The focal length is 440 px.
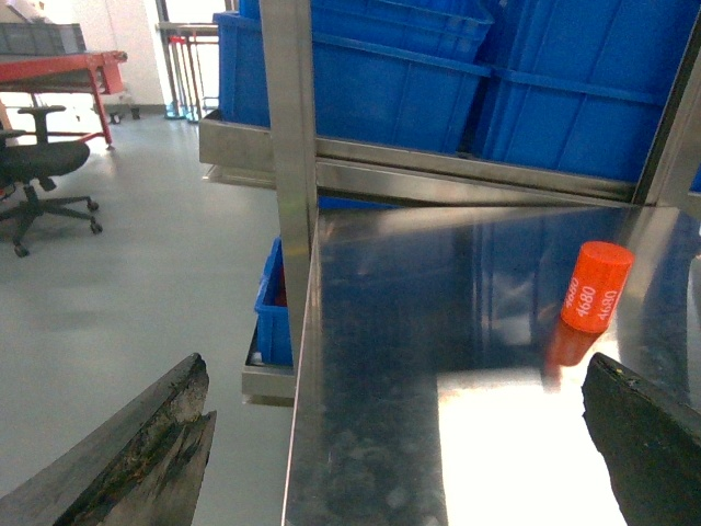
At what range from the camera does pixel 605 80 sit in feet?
2.384

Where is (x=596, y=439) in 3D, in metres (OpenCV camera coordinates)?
(0.053, 0.038, 0.097)

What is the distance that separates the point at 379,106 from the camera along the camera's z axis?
789 mm

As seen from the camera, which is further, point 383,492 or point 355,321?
point 355,321

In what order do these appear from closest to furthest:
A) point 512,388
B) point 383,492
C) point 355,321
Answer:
point 383,492, point 512,388, point 355,321

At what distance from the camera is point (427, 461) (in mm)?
325

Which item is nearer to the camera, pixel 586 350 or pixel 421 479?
pixel 421 479

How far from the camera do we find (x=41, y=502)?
5.9 cm

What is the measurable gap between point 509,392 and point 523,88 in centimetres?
55.6

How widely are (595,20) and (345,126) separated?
431mm

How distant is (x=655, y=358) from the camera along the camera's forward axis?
1.374ft

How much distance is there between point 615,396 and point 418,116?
30.69 inches

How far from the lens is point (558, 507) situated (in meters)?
0.297

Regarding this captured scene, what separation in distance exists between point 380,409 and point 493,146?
585 millimetres

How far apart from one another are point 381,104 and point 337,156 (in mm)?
135

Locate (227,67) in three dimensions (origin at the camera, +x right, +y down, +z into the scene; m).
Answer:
(-0.215, -0.338, 0.727)

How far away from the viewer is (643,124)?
761 mm

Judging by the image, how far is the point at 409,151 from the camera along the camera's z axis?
0.754 metres

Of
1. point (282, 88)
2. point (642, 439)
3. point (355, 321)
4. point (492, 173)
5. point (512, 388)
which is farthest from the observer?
point (492, 173)

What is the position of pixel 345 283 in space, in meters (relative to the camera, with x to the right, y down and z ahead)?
(-0.015, 0.015, 0.537)

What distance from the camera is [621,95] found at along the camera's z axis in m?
0.729

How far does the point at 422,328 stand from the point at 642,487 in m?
0.381

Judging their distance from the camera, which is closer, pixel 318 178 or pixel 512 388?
pixel 512 388
